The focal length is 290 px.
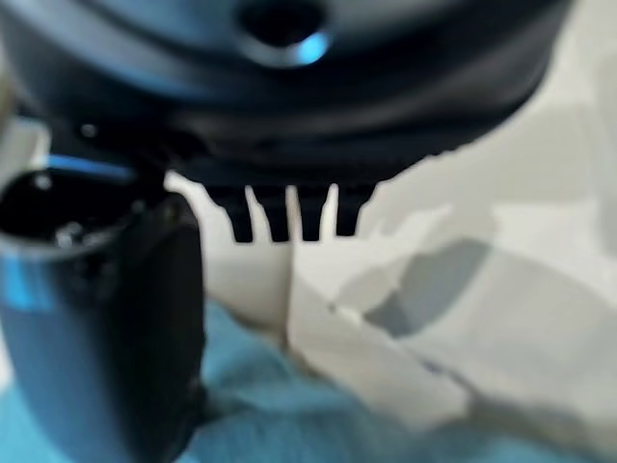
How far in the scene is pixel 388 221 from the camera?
0.632ft

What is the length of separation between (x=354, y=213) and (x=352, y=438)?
8.6cm

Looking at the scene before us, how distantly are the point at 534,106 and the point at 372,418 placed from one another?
17.3 centimetres

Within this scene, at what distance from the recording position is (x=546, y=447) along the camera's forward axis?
0.410 ft

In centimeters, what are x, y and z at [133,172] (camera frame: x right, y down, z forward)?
(-3.0, -1.2, 5.1)

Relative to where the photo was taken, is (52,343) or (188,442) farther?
(188,442)

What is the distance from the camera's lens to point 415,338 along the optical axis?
6.74 inches

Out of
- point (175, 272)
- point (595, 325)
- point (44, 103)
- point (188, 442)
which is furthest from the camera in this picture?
point (595, 325)

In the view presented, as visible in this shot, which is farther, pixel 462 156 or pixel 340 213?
pixel 462 156

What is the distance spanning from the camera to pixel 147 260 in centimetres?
5.4

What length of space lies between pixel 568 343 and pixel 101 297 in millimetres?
177

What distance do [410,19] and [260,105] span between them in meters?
0.022

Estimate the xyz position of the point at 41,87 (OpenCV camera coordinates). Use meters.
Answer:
(-0.038, -0.022, 0.041)

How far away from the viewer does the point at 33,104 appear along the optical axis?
0.042m

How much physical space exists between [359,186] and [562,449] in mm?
145

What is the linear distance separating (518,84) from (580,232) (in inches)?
5.06

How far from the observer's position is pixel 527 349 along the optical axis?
0.140 m

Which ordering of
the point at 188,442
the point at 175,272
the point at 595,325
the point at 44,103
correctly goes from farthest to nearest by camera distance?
the point at 595,325 → the point at 188,442 → the point at 175,272 → the point at 44,103

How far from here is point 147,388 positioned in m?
0.063

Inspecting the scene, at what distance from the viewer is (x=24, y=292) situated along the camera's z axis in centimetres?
4.3

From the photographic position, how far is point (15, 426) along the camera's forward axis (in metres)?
0.124

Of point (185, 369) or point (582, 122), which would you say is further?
point (582, 122)

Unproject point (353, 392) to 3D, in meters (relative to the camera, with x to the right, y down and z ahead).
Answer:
(0.028, 0.094, 0.182)
